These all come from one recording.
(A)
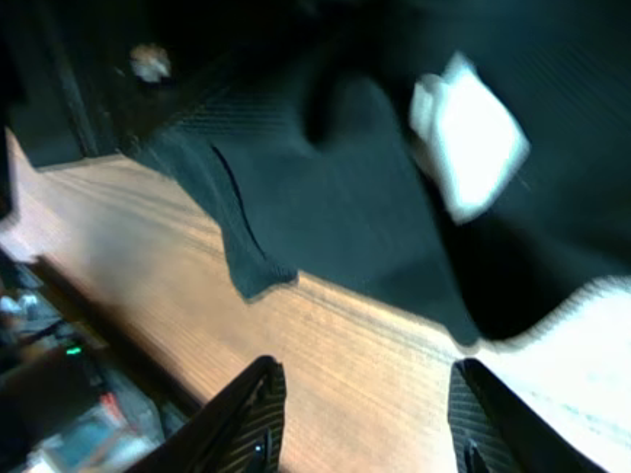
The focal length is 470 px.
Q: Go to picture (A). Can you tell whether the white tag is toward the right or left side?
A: Right.
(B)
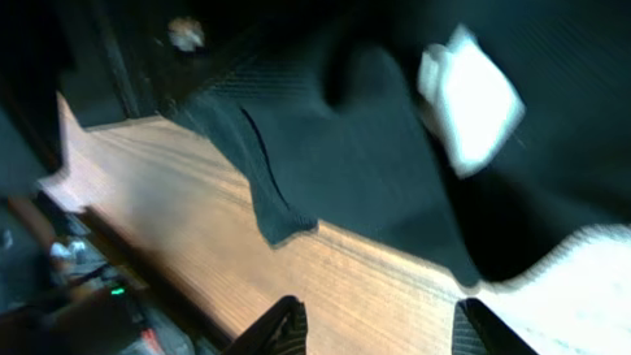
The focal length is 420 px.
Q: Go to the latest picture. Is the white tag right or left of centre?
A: Right.
